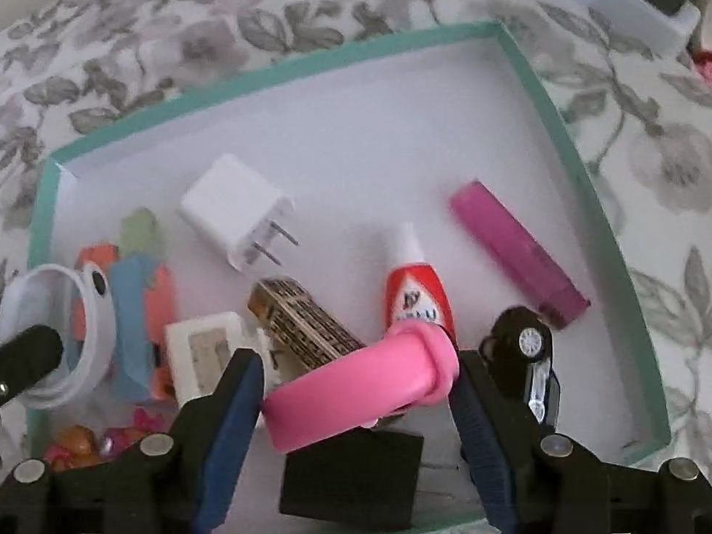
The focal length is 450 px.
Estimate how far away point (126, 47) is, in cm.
31.4
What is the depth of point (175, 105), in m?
0.239
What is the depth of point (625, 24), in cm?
24.4
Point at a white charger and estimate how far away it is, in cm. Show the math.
Pixel: (237, 219)
Endpoints: (212, 243), (273, 185)
Apparent size = √((273 - 212)² + (243 - 185)²) = 84 px
Actual size ≈ 3.9 cm
Depth = focal length · actual size / apparent size = 450 · 3.9 / 84 = 20.9 cm
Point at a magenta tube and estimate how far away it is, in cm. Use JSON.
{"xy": [519, 256], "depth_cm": 19.1}
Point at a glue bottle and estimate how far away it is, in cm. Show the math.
Pixel: (417, 292)
Endpoints: (385, 286), (442, 282)
Apparent size = √((442 - 385)² + (286 - 282)²) = 57 px
Actual size ≈ 2.4 cm
Depth = focal length · actual size / apparent size = 450 · 2.4 / 57 = 18.9 cm
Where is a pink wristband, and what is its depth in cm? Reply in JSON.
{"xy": [365, 380], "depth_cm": 9.7}
